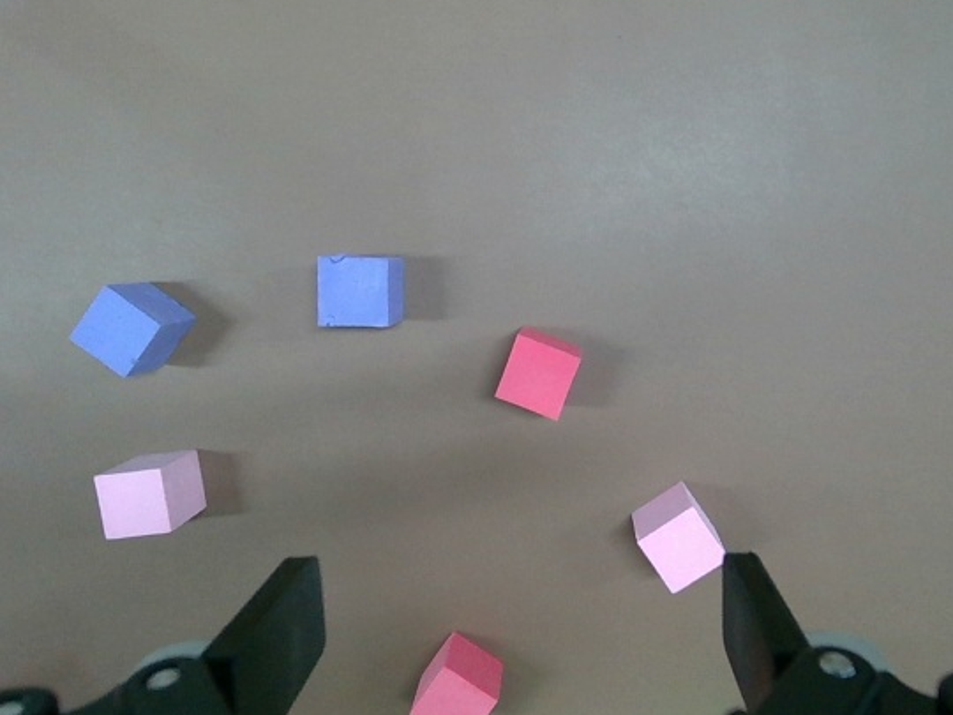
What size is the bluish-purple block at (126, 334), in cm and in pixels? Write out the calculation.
True span ≈ 8.0 cm
Edge pixels: (105, 365), (158, 290)
Span in pixels = sqrt((158 - 105)^2 + (365 - 290)^2) = 92 px
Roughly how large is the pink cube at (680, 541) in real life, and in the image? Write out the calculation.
True span ≈ 8.0 cm
Edge pixels: (653, 501), (703, 576)
Span in pixels = sqrt((703 - 653)^2 + (576 - 501)^2) = 90 px
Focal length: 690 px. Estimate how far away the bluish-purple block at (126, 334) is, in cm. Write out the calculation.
Distance from the camera = focal length * true span / span in pixels = 690 * 8.0 / 92 = 60.0 cm
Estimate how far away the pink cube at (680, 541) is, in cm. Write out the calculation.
Distance from the camera = focal length * true span / span in pixels = 690 * 8.0 / 90 = 61.3 cm
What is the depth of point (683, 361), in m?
0.648
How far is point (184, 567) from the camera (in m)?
0.673
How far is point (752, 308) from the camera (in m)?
0.642
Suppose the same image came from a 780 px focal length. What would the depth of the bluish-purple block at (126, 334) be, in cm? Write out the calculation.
Distance from the camera = focal length * true span / span in pixels = 780 * 8.0 / 92 = 67.8 cm
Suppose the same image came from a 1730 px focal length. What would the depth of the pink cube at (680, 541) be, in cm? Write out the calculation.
Distance from the camera = focal length * true span / span in pixels = 1730 * 8.0 / 90 = 153.8 cm
